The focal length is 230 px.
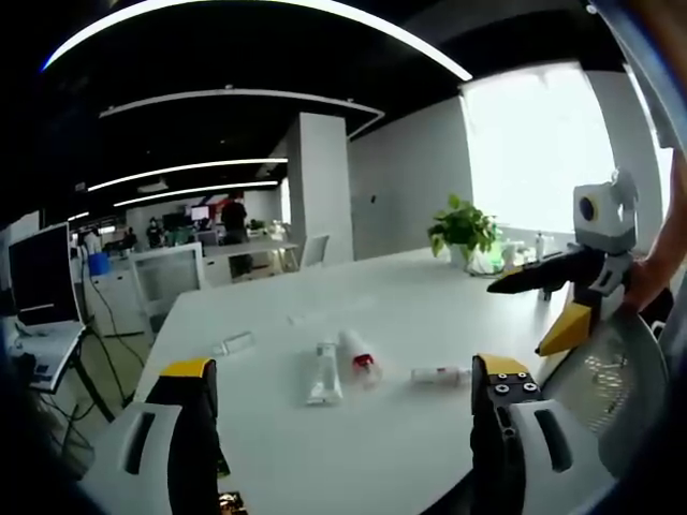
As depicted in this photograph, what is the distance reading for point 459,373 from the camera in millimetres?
314

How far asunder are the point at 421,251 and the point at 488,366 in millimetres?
1565

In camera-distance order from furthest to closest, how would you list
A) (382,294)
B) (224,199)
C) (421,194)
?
(224,199), (421,194), (382,294)

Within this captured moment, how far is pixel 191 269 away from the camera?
3.315 feet

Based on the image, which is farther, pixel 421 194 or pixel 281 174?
pixel 281 174

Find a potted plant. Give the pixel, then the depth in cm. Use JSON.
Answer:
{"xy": [465, 229], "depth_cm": 99.2}

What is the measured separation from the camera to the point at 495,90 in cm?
171.8

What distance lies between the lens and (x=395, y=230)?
352.6 cm

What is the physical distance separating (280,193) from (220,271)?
3.704m

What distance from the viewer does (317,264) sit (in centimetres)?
216.8

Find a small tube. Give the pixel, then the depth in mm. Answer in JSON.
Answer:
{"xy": [438, 377], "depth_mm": 322}

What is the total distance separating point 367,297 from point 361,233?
11.515 feet

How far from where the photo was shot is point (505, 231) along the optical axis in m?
2.053

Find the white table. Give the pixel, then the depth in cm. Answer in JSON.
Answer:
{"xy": [388, 312], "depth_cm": 65.1}

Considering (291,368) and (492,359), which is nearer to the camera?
(492,359)

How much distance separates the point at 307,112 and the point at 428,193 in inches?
86.25

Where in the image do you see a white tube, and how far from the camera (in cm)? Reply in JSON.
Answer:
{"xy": [321, 372], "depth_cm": 37.5}

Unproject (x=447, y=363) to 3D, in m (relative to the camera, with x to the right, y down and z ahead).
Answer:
(0.196, 0.210, 0.386)

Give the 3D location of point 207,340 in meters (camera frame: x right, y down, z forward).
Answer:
(-0.380, 0.227, 0.503)

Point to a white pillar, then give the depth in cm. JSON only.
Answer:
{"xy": [319, 189], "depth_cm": 303.9}

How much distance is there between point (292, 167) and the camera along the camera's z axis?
313.3cm

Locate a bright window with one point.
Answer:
[530, 151]

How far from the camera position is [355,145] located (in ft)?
13.240
